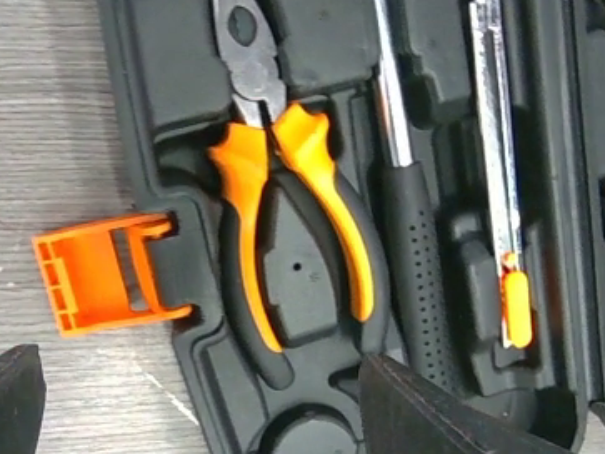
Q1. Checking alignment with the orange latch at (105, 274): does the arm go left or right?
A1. left

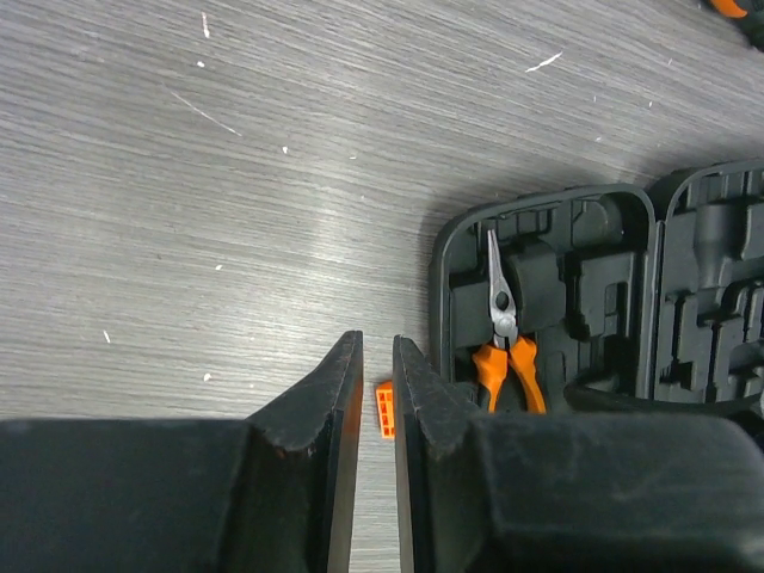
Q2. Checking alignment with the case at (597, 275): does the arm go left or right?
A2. right

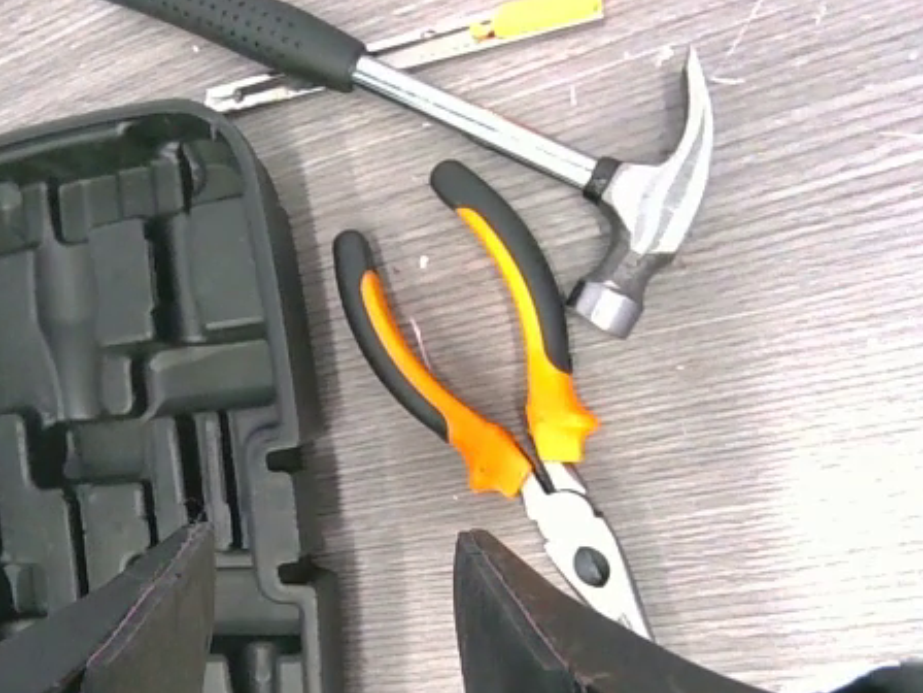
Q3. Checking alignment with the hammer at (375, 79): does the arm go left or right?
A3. right

